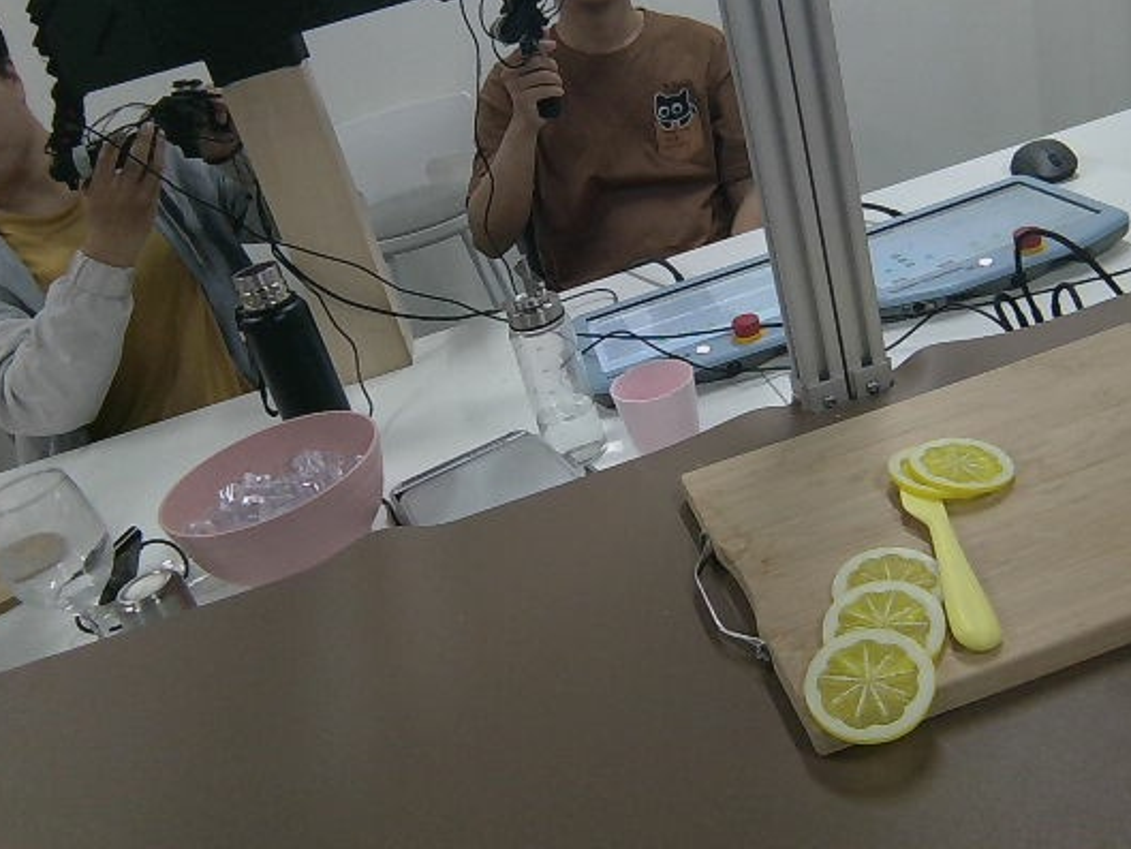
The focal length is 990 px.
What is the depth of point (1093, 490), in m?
0.535
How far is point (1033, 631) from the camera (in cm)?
45.6
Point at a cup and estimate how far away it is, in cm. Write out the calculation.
Pixel: (655, 394)
Opposite edges: (623, 418), (695, 387)
Size in the image = sqrt((695 - 623)^2 + (418 - 387)^2) = 78 px
Actual size ≈ 6.8 cm
Distance from the camera = focal length * actual size / size in the image = 990 * 6.8 / 78 = 86.3 cm
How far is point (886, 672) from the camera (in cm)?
44.7
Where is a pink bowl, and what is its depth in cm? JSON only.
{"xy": [255, 554], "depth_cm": 80.3}
